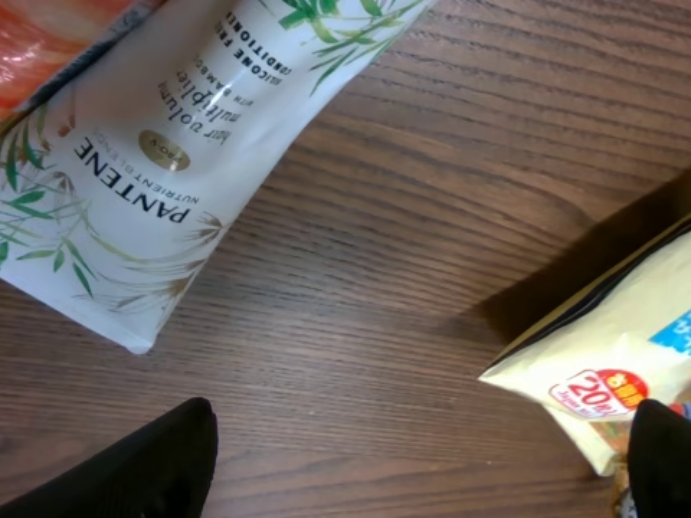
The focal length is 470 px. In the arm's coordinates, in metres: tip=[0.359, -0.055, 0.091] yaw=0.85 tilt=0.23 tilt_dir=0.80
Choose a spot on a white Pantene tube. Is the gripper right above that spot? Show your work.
White Pantene tube: pixel (102, 196)
Going straight down, the gripper lands at: (356, 231)
Error right in the image ≈ -0.069 m
Error up in the image ≈ 0.032 m
Image right, in the arm's axes = (cos(yaw), sin(yaw)) = (cos(0.85), sin(0.85)) = (0.660, 0.751)
Image up, in the arm's axes = (-sin(yaw), cos(yaw)) = (-0.751, 0.660)
Move = error right × image right + error up × image up = -0.069 × (0.660, 0.751) + 0.032 × (-0.751, 0.660) = (-0.070, -0.031) m
Goal = tip + move = (0.359, -0.055) + (-0.070, -0.031) = (0.289, -0.086) m
Distance to move = √((-0.070)² + (-0.031)²) = 0.077 m
Lined up (within 0.02 m)? 0.077 ≥ 0.02, so no
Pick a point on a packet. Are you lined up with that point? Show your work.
Packet: pixel (660, 335)
Going straight down, the gripper lands at: (356, 231)
Error right in the image ≈ 0.114 m
Error up in the image ≈ -0.036 m
Image right, in the arm's axes = (cos(yaw), sin(yaw)) = (cos(0.85), sin(0.85)) = (0.660, 0.751)
Image up, in the arm's axes = (-sin(yaw), cos(yaw)) = (-0.751, 0.660)
Move = error right × image right + error up × image up = 0.114 × (0.660, 0.751) + (-0.036) × (-0.751, 0.660) = (0.102, 0.062) m
Goal = tip + move = (0.359, -0.055) + (0.102, 0.062) = (0.461, 0.007) m
Distance to move = √(0.102² + 0.062²) = 0.119 m
Lined up (within 0.02 m)? 0.119 ≥ 0.02, so no
